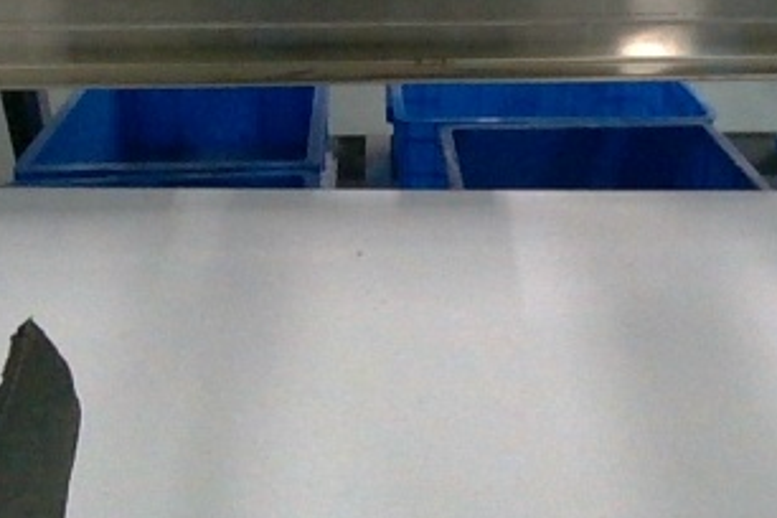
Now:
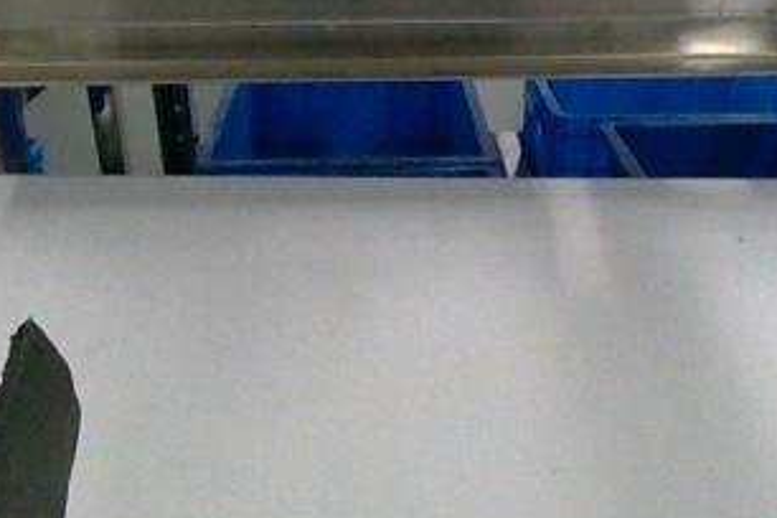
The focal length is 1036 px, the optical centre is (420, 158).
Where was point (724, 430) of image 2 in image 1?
[240, 455]
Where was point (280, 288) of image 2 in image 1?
out of view
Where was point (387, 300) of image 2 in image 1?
out of view
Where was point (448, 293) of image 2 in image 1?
[34, 308]
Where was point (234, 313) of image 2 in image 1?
out of view
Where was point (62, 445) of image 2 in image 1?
on the gripper
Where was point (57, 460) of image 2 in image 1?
on the gripper
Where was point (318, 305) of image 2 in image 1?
out of view
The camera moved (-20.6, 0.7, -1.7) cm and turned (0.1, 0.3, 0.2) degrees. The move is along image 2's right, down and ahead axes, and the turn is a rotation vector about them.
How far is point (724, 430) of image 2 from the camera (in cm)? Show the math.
Same point in image 1: (240, 455)
Lens distortion: small
With the camera's turn undone = (240, 455) rotated by (-0.1, -0.3, -0.2) degrees = (235, 458)
Disparity in x = 235 − 724 = -489 px
Pixels from centre = 235 − 420 = -185 px
Depth = (focal length × move right − pixels from centre × move ahead) / disparity = (1036 × (-20.6) − (-185) × (-1.7)) / (-489) = (-21341.6 − 314.5) / (-489) = -21656.1 / (-489) = 44.3 cm
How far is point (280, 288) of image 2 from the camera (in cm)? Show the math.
Same point in image 1: out of view, so can't triangulate
Estimated depth ≈ 52.7 cm
